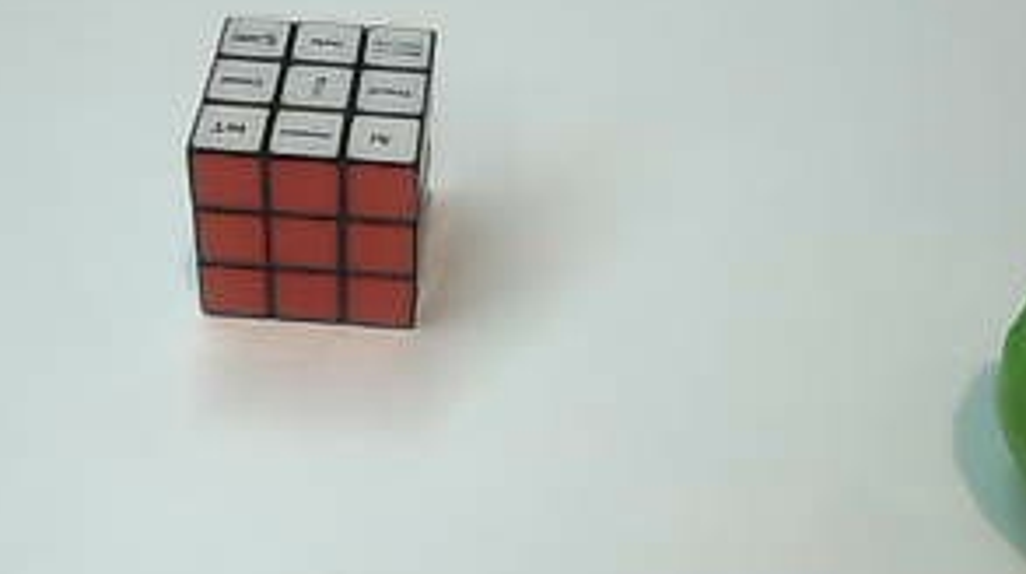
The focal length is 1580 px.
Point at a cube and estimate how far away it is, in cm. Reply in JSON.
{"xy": [309, 134], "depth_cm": 38.6}
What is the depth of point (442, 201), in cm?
45.5
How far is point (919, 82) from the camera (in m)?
0.50
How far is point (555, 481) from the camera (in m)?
0.38
